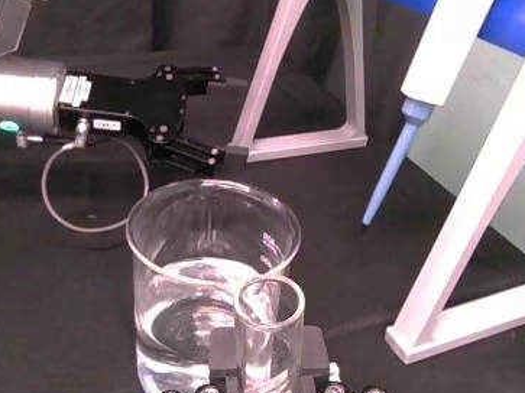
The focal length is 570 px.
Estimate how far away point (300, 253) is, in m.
0.49
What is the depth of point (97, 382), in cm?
36.1
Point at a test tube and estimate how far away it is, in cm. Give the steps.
Location: (261, 354)
Endpoints: (239, 367), (300, 367)
Size in pixels = 300 - 239 = 61 px
True size: about 1.5 cm
Depth = focal length * true size / size in pixels = 570 * 1.5 / 61 = 14.0 cm
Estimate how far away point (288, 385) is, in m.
0.14
